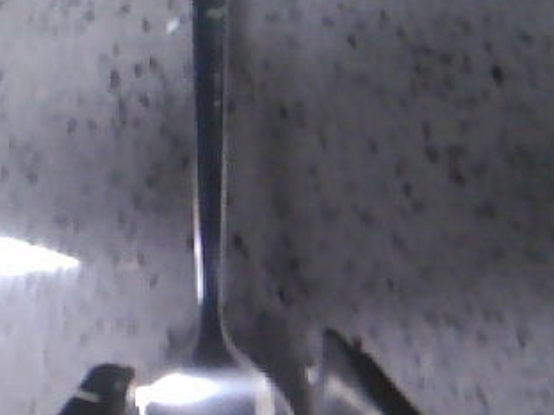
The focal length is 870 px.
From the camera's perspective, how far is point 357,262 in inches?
6.96

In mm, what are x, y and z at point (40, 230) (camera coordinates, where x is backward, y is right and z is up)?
(-168, -46, -5)

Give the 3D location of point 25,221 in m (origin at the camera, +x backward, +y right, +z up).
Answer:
(-0.168, -0.049, -0.003)

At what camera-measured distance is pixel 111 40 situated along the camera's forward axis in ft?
0.533

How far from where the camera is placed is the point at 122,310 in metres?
0.173

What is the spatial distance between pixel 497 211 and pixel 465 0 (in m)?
0.042

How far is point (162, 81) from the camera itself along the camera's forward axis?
16.5cm

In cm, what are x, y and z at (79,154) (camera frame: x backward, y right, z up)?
(-16.6, -3.8, 1.0)

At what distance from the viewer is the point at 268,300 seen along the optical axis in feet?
0.578

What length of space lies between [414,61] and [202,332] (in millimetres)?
67

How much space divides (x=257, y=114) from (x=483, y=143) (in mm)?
45

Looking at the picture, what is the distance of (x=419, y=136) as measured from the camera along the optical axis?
17.3cm

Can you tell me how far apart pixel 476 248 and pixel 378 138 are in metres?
0.030

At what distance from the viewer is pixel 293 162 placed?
0.171 metres

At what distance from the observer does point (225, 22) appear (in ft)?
0.538

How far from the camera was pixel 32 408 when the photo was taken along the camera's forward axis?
0.175 m

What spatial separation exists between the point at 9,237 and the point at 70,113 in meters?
0.027

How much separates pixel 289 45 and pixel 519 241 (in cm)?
6.1
